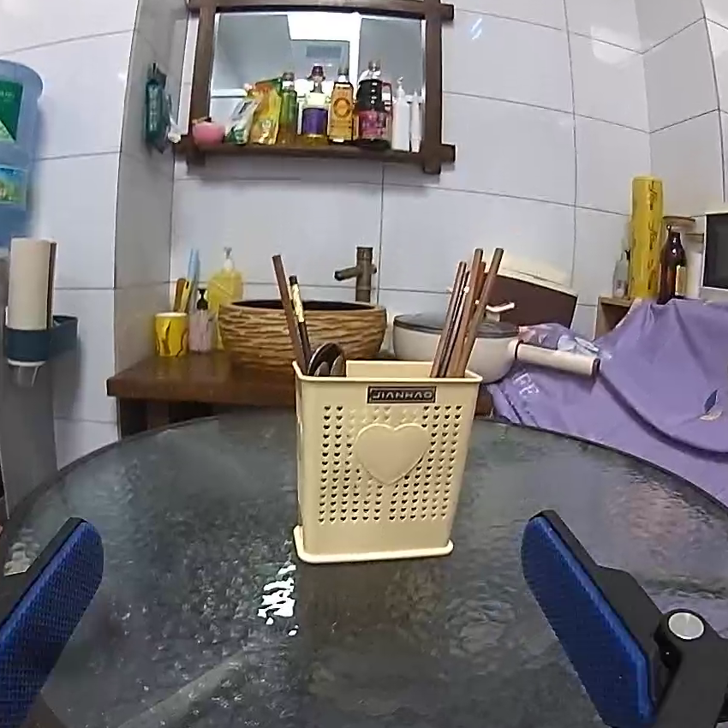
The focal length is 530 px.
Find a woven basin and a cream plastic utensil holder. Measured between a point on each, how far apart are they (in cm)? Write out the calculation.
Woven basin: pixel (254, 334), depth: about 108.0 cm
Cream plastic utensil holder: pixel (383, 442), depth: about 39.3 cm
Offset in the image plane: about 21.4 cm
Depth offset = 108.0 - 39.3 = 68.7 cm
Total distance = sqrt(offset in the image plane^2 + depth offset^2) = sqrt(21.4^2 + 68.7^2) = 72.0 cm
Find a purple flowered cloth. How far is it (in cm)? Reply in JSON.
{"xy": [725, 396], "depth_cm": 79.7}
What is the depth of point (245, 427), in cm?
76.9
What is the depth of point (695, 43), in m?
1.002
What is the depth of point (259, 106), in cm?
129.9
